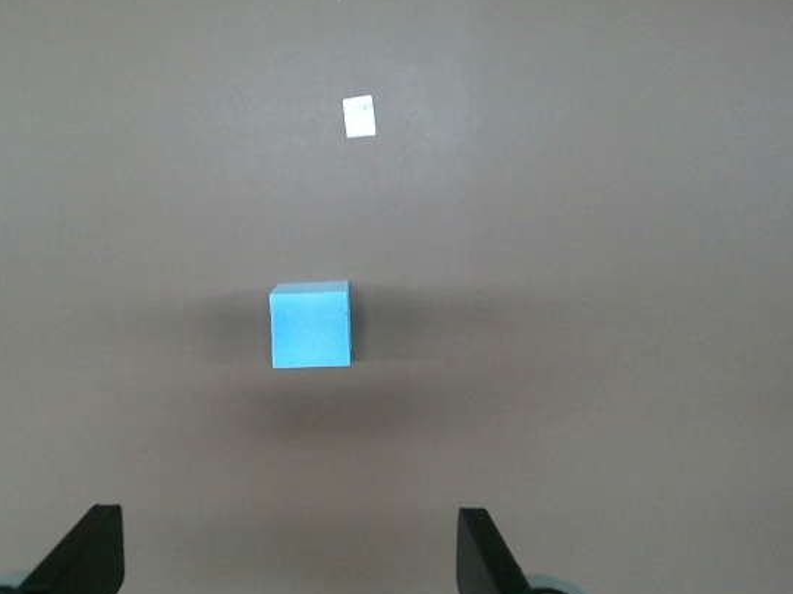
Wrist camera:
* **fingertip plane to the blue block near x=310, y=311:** 28cm.
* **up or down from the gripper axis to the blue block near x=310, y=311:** Up.
